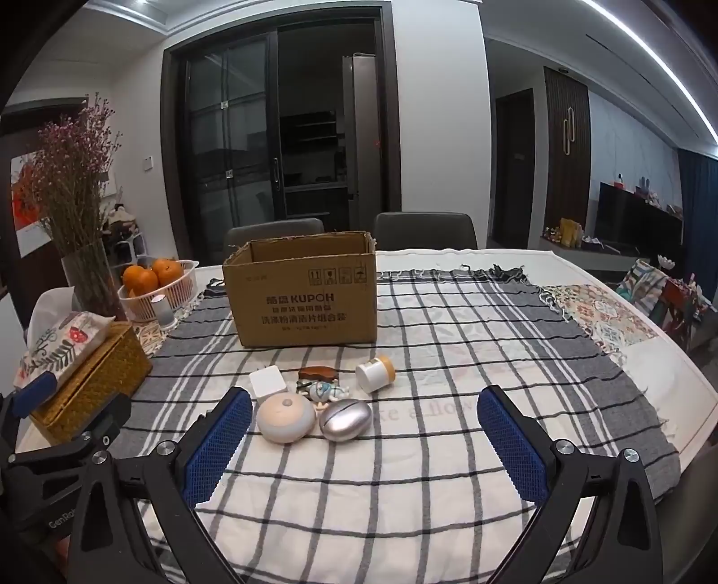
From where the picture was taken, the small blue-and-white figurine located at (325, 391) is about 334 mm away.
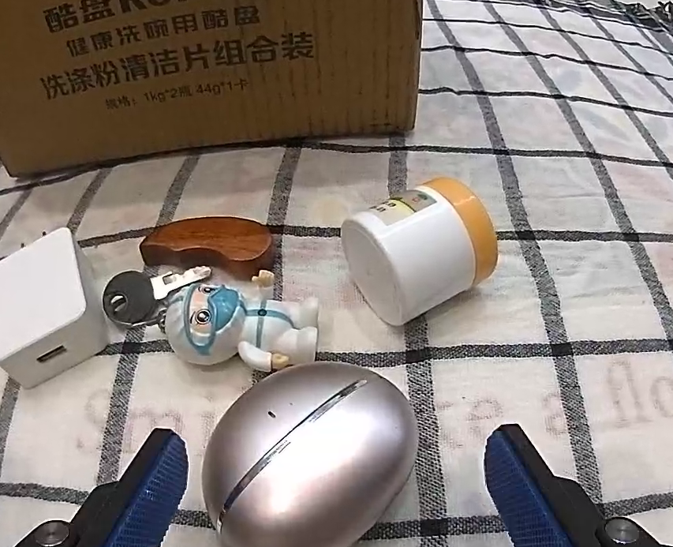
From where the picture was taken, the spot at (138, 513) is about 80 mm away.
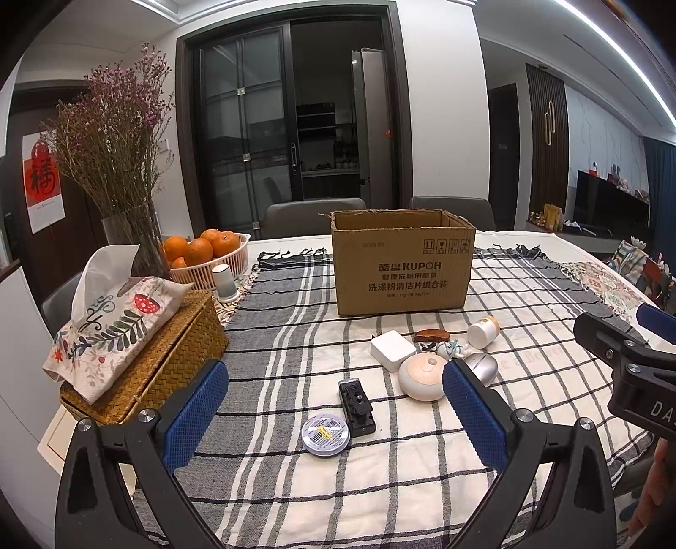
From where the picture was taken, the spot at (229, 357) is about 367 mm away.
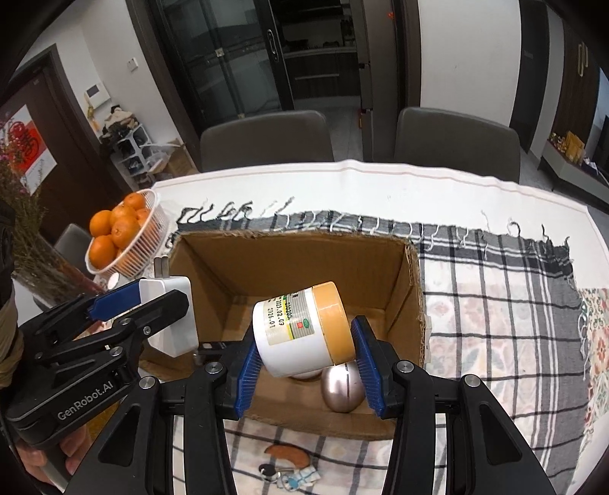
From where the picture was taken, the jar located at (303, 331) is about 92 mm away.
